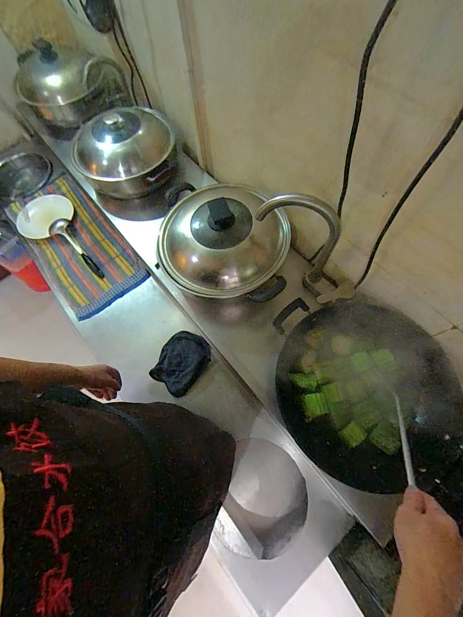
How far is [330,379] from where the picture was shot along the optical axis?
629mm

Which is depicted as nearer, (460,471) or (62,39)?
(460,471)

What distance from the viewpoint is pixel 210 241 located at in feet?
2.062

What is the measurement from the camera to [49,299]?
4.519 ft

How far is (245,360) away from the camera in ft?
2.197

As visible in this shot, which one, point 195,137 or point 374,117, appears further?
point 195,137

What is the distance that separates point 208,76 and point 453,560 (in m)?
0.981

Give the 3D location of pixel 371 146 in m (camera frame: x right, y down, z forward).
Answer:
(0.240, -0.276, 0.450)

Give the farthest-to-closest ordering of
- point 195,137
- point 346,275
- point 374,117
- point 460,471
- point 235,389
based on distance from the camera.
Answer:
point 195,137
point 235,389
point 346,275
point 460,471
point 374,117

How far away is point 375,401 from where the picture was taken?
23.83 inches

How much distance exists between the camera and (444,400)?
56.8 centimetres

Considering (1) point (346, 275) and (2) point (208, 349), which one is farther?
(2) point (208, 349)

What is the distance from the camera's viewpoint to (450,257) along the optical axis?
450mm

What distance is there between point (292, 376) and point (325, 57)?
2.005 ft

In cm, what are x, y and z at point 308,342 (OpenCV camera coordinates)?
(18.6, 8.3, 63.9)

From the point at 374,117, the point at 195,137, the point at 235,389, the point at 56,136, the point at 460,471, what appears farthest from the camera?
the point at 56,136

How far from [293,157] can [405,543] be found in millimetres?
693

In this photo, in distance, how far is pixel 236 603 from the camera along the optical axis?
40.31 inches

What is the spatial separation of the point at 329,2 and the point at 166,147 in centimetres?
54.1

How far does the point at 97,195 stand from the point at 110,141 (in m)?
0.164

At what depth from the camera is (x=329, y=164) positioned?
50.0cm

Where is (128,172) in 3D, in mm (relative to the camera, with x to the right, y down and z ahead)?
(-302, -398, 773)

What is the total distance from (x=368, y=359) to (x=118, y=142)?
0.897 m
